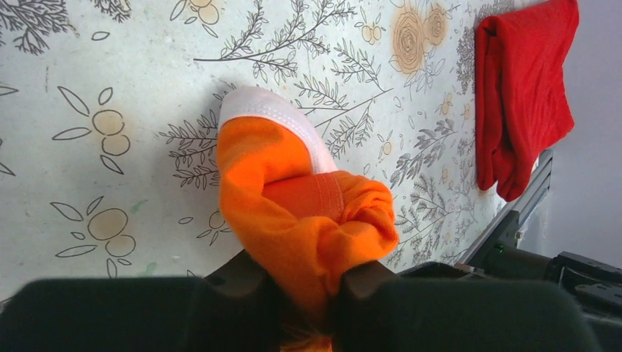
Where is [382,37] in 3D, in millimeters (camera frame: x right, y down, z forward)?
(45, -92, 203)

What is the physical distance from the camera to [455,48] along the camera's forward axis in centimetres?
27.0

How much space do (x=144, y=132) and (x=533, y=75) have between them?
1.274 ft

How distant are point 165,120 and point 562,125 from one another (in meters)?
0.517

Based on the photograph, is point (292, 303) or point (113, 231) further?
point (113, 231)

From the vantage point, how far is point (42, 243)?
0.102 meters

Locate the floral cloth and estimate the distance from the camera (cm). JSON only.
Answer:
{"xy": [109, 73], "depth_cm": 10.7}

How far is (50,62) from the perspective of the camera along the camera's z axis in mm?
97

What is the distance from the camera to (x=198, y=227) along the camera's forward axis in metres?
0.138

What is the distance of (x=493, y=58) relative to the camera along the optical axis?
291 millimetres

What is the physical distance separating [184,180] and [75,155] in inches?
1.49

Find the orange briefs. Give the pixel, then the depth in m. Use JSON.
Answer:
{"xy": [293, 220], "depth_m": 0.093}

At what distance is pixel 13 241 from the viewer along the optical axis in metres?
0.097

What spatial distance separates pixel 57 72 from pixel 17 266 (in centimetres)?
6.3

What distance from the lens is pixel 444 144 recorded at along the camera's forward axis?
28.3cm

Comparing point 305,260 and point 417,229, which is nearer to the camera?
point 305,260

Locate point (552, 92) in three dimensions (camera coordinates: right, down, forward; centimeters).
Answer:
(32.2, -11.7, 41.8)

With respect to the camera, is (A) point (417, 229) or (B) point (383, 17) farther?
(A) point (417, 229)

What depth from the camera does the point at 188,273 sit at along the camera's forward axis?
0.138m
